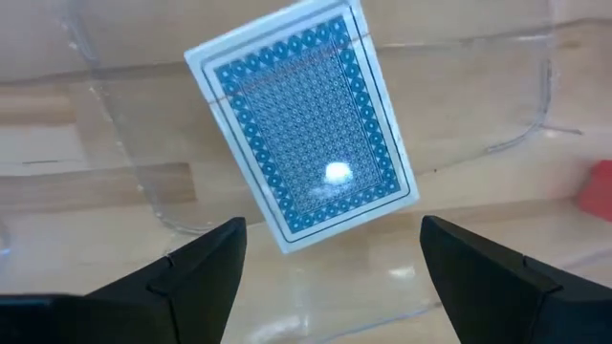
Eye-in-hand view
which is nearer, the blue card box located at 303,125 or the surface at 552,210
Options: the blue card box located at 303,125 | the surface at 552,210

the blue card box located at 303,125

The surface at 245,267 further away than the surface at 328,175?
Options: Yes | No

Yes

The surface at 328,175 is how far from the blue card box located at 303,125?
Options: 0.4 in | 0.9 in

0.9 in

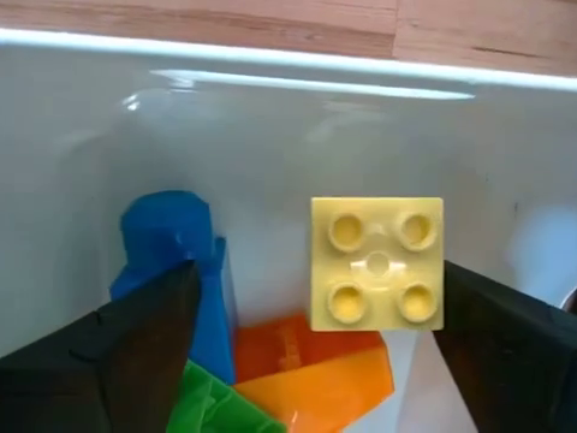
which is nearer, the pale yellow brick located at 376,265 or the tray located at 259,120
Options: the tray | the pale yellow brick

the pale yellow brick

The tray located at 259,120 is how far from the pale yellow brick located at 376,265?
Options: 4.1 in | 2.7 in | 6.4 in

2.7 in

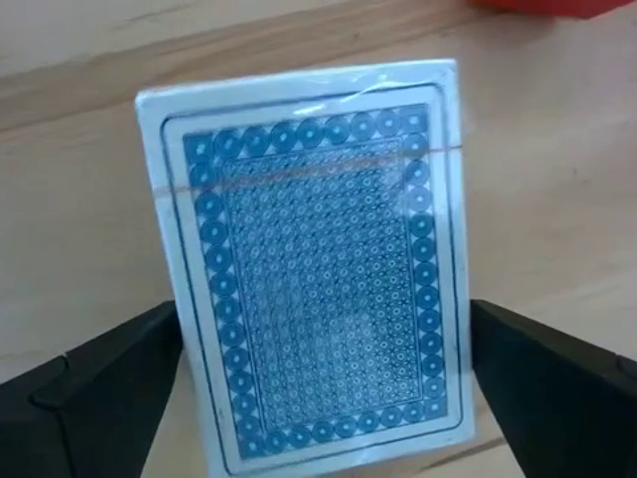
which is nearer, the blue card box located at 315,259 or the surface at 577,32
Options: the blue card box located at 315,259 | the surface at 577,32

the blue card box located at 315,259

The blue card box located at 315,259 is how far from the surface at 608,154?
Options: 3.3 in | 6.6 in

3.3 in

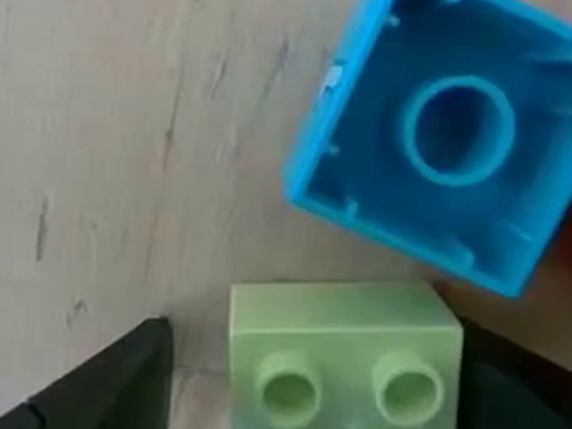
which is nearer, the surface at 378,50 or the surface at 299,74
Options: the surface at 378,50 | the surface at 299,74

the surface at 378,50

The surface at 378,50 is how far from the surface at 282,135?
Options: 1.6 in | 1.0 in

1.0 in

